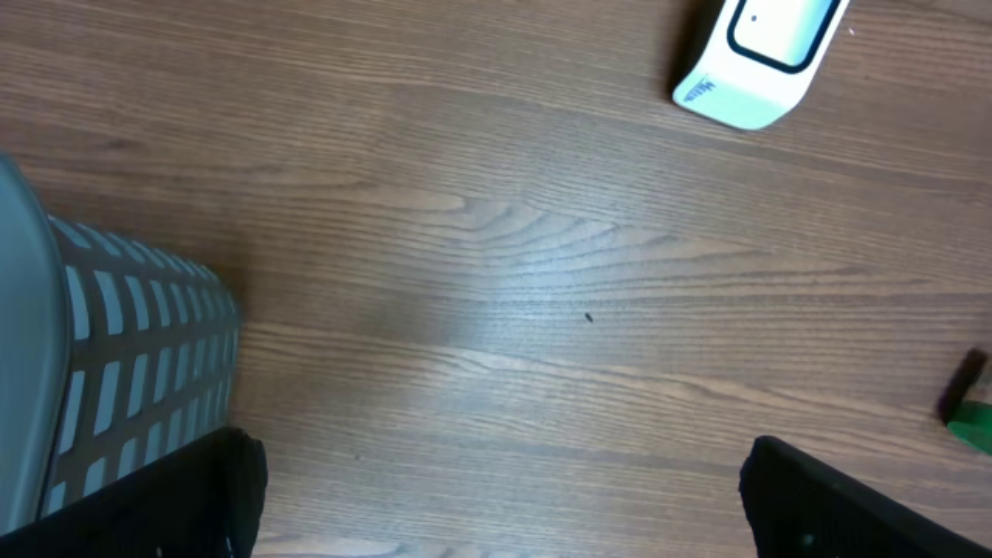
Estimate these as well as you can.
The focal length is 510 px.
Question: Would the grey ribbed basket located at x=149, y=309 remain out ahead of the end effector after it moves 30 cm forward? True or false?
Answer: False

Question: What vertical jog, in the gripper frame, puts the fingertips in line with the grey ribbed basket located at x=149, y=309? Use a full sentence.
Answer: For the arm to point straight at the grey ribbed basket located at x=149, y=309, its up/down shift in the gripper's own frame is 3.5 cm down.

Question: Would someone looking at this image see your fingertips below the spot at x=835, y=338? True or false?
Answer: True.

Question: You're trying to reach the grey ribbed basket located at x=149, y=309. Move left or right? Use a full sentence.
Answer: In this image, the grey ribbed basket located at x=149, y=309 sits on the gripper's left.

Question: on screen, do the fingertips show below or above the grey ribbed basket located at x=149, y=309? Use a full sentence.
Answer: In the image, the fingertips are below the grey ribbed basket located at x=149, y=309.

